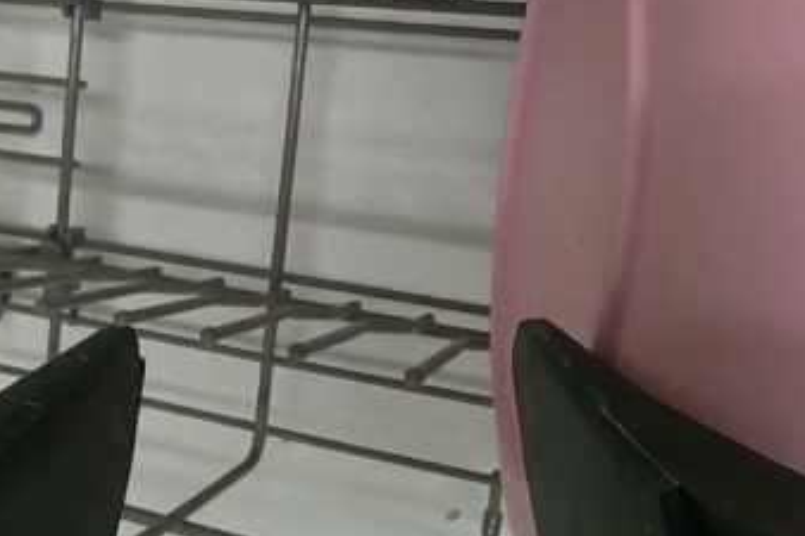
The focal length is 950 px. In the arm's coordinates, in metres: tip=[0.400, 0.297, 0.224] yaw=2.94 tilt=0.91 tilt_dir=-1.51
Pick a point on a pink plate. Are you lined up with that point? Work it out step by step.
Pink plate: pixel (784, 72)
Going straight down, the gripper lands at: (525, 269)
Error right in the picture ≈ 0.065 m
Error up in the picture ≈ 0.036 m
Picture right, in the arm's axes = (cos(yaw), sin(yaw)) = (cos(2.94), sin(2.94)) = (-0.980, 0.200)
Picture up, in the arm's axes = (-sin(yaw), cos(yaw)) = (-0.200, -0.980)
Move = error right × picture right + error up × picture up = 0.065 × (-0.980, 0.200) + 0.036 × (-0.200, -0.980) = (-0.071, -0.022) m
Target = tip + move = (0.400, 0.297) + (-0.071, -0.022) = (0.329, 0.275) m
Distance to move = √((-0.071)² + (-0.022)²) = 0.074 m
Lined up (within 0.02 m)? 0.074 ≥ 0.02, so no
